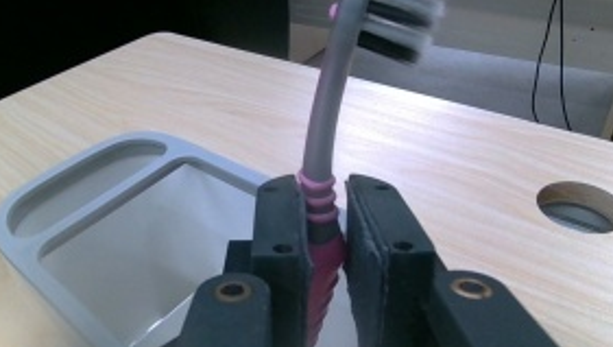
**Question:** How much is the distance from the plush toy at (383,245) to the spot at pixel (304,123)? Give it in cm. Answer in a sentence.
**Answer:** I can't spot any plush toy.

**Question:** Locate the toothbrush and estimate the distance from the camera (cm).
**Answer:** (332,112), 9.2cm

**Question:** Point to a grey holder, then give the depth in cm.
**Answer:** (92,204), 16.5cm

